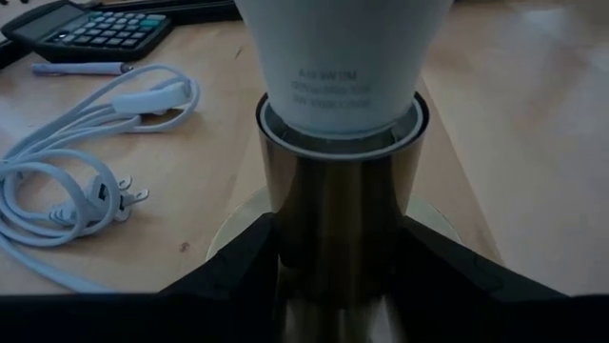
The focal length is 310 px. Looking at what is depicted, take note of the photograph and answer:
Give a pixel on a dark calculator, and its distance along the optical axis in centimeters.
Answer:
(90, 29), 34.6 centimeters

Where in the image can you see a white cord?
[67,181]

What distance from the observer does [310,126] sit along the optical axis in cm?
6.2

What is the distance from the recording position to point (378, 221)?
73mm

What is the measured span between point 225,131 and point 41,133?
0.127m

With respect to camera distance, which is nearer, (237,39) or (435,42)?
(435,42)

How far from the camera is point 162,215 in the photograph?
0.163 m

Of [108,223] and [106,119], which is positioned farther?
[106,119]

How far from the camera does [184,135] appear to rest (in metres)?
0.215

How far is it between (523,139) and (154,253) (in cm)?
21.1

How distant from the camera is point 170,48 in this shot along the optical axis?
343mm

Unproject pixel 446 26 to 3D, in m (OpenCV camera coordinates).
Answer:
(0.143, -0.151, 0.313)

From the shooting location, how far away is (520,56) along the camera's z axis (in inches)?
9.92

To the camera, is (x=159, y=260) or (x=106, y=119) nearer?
(x=159, y=260)

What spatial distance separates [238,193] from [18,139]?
0.199 metres

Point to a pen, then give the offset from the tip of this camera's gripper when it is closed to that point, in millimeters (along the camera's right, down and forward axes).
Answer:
(81,69), offset (-239, -126, 200)

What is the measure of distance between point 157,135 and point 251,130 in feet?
0.226

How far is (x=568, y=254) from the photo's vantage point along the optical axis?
0.413 feet

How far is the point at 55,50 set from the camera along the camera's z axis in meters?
0.318

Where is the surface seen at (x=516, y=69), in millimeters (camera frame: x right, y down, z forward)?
(163, -82, 237)
